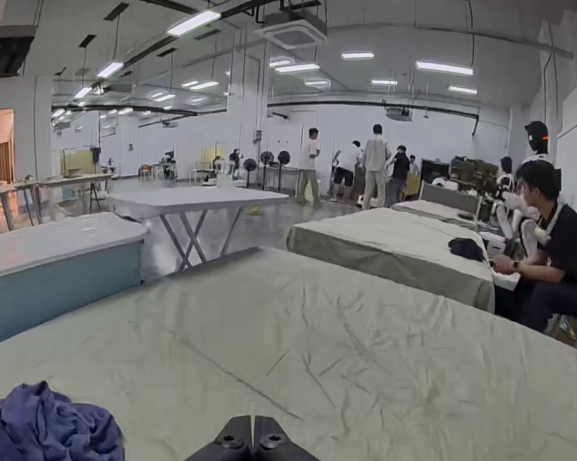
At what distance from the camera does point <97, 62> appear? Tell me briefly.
5.90 m or so.
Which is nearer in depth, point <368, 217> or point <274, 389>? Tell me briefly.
Point <274, 389> is closer.
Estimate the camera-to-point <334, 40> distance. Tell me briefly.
It's about 6.61 m away.
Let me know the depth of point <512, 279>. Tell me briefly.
Around 1.73 m.
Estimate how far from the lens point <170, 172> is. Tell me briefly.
Somewhere near 7.75 m.
